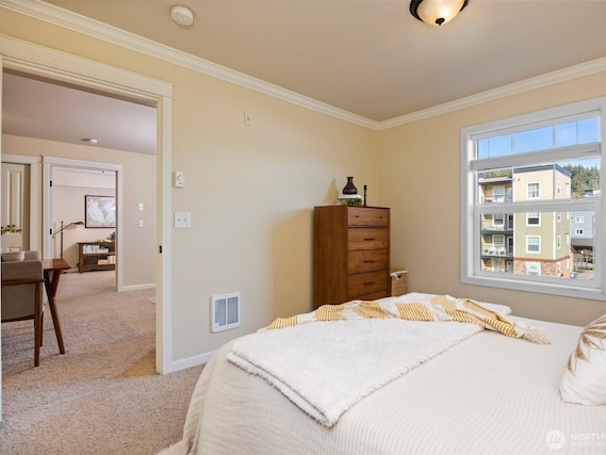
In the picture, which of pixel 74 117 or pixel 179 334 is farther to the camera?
pixel 74 117

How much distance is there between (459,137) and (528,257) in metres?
1.31

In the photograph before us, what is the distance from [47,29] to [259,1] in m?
1.28

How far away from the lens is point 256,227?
9.42ft

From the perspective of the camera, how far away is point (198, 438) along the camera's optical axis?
1.24 metres

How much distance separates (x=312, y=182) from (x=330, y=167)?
1.04 ft

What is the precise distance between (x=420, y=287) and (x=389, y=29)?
2535 mm

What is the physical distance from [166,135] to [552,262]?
3375 mm

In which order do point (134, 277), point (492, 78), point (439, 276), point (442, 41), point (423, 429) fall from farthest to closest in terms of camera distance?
point (134, 277) > point (439, 276) > point (492, 78) > point (442, 41) > point (423, 429)

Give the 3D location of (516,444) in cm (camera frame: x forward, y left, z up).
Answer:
(67, -45, -45)

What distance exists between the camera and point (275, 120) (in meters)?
3.00

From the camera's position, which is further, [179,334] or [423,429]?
[179,334]

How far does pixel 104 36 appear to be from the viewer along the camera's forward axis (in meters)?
2.07

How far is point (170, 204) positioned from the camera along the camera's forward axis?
2.37m

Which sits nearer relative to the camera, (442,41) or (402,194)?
(442,41)

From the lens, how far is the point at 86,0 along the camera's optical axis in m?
1.81

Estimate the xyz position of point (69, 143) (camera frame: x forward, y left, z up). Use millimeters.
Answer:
(4966, 3636, 1311)

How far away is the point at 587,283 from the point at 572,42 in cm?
182

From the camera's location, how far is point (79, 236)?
8.01m

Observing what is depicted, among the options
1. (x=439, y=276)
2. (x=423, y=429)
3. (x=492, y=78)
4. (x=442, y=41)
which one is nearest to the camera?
(x=423, y=429)

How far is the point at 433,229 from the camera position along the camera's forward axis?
3.41 metres

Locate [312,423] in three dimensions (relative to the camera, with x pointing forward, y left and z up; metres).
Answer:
(0.84, -0.03, -0.51)

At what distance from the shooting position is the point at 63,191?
25.6ft
